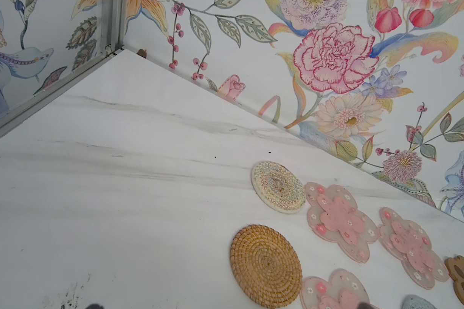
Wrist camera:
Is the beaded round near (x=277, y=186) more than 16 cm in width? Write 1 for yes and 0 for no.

0

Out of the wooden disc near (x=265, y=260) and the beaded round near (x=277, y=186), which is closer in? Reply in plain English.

The wooden disc sits closer.

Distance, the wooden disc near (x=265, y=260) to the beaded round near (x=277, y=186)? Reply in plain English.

Looks like 13.7 cm.

